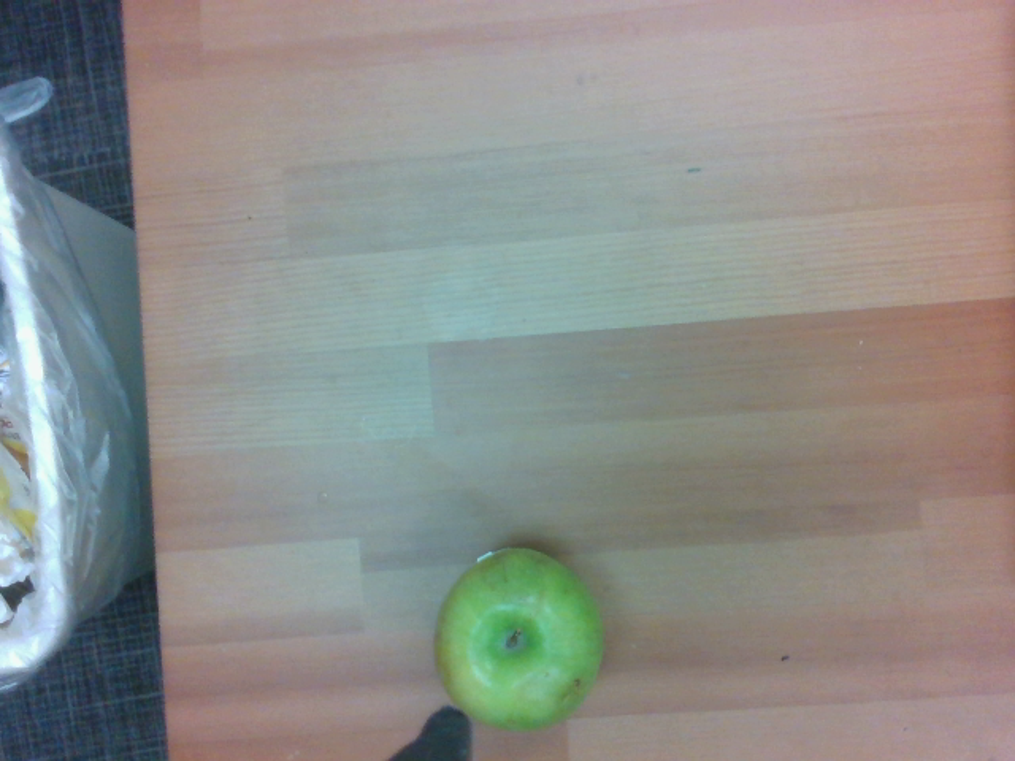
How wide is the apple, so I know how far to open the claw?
about 67 mm
